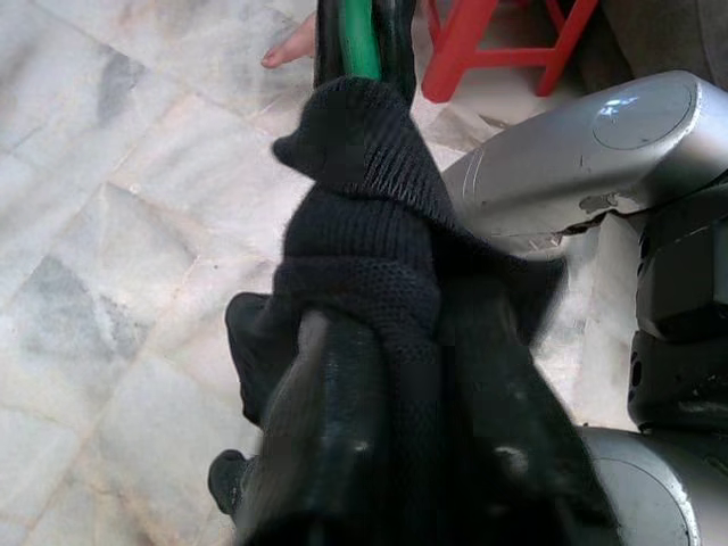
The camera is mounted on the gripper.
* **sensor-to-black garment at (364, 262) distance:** 73 mm.
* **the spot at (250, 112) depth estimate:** 1038 mm.
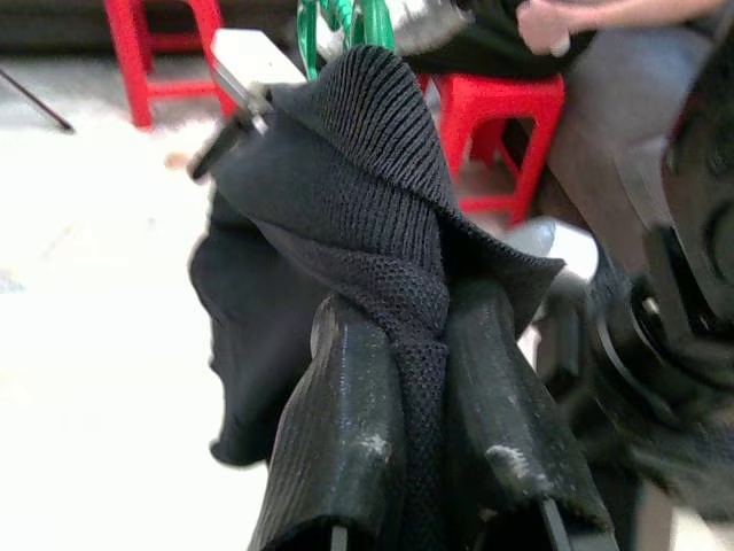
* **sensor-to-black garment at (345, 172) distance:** 83 mm.
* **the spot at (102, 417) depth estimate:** 917 mm.
